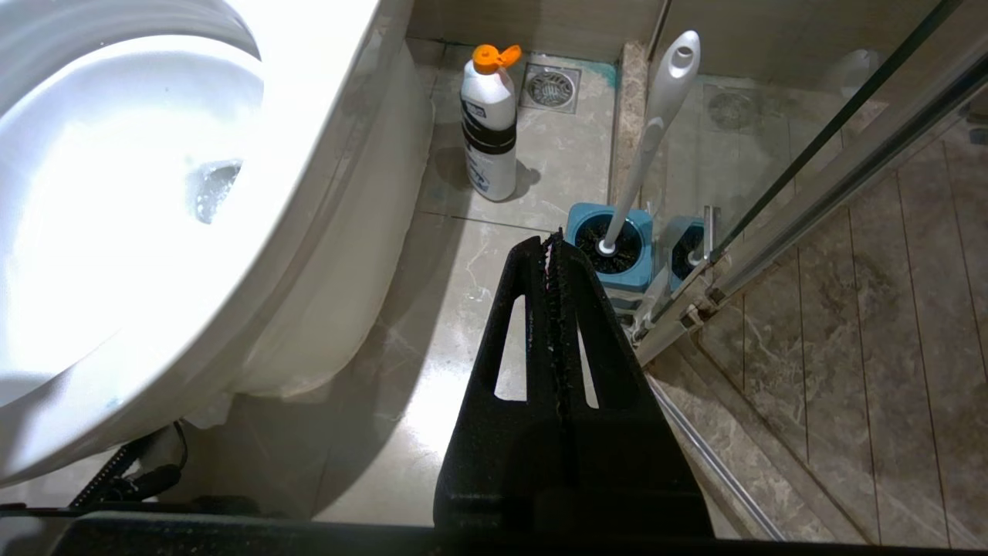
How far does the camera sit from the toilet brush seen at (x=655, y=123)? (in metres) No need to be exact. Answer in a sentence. Relative to the camera, the toilet brush seen at (x=655, y=123) sits at a depth of 0.37 m.
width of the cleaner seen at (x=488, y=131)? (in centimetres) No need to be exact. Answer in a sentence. Side to side, the width of the cleaner seen at (x=488, y=131) is about 7 cm.
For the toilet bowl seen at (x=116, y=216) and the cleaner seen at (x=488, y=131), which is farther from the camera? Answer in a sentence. Depth comparison of the toilet bowl seen at (x=116, y=216) and the cleaner seen at (x=488, y=131): the farther is the cleaner.
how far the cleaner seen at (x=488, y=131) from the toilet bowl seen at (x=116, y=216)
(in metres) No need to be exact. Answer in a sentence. Going straight from the cleaner seen at (x=488, y=131) to the toilet bowl seen at (x=116, y=216) covers 0.41 m.
